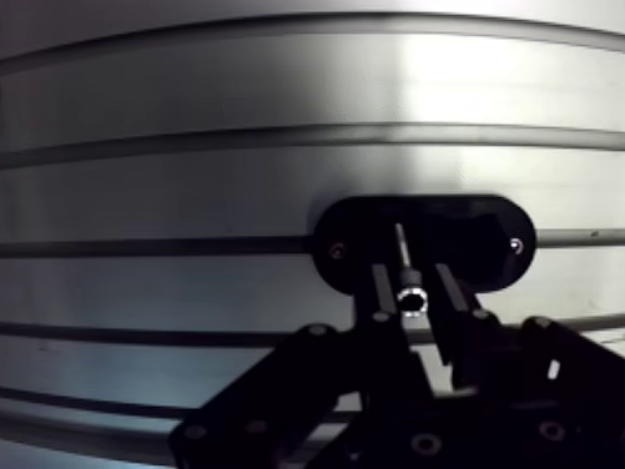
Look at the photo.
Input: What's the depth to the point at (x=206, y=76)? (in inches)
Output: 7.9in.
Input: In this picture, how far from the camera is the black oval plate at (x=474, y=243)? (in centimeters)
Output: 20.4cm.
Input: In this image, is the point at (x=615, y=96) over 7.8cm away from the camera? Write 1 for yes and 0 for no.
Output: 1
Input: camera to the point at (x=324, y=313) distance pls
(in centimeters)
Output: 23.1cm.
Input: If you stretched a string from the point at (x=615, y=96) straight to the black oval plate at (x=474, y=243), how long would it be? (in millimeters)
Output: 105mm.
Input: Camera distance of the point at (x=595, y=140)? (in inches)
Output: 8.0in.
